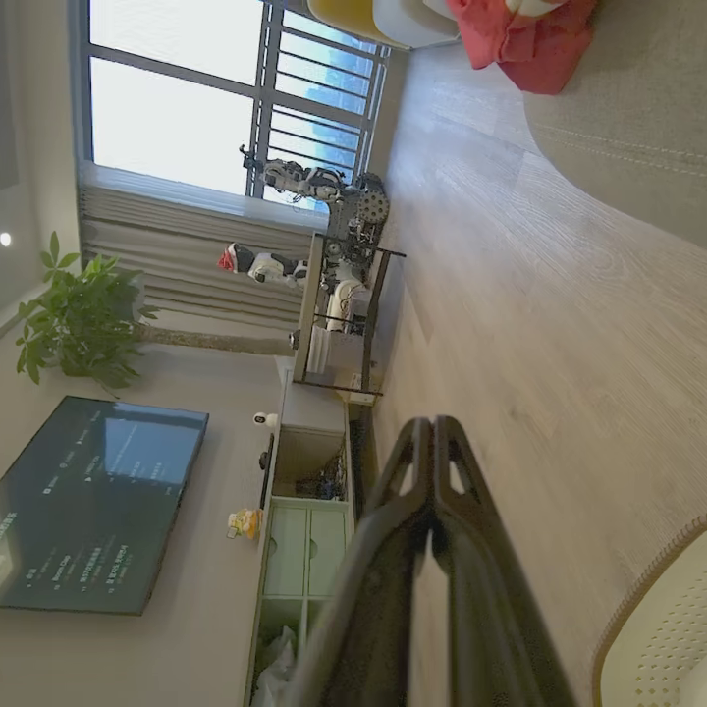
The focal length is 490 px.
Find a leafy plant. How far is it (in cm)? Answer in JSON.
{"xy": [81, 337], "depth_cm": 307.8}
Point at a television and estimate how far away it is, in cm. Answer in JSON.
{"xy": [60, 546], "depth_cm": 205.8}
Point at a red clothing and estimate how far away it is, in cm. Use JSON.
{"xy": [535, 45], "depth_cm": 34.0}
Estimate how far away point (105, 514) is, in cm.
221.1
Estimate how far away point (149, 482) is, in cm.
237.6
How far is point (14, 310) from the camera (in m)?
3.331
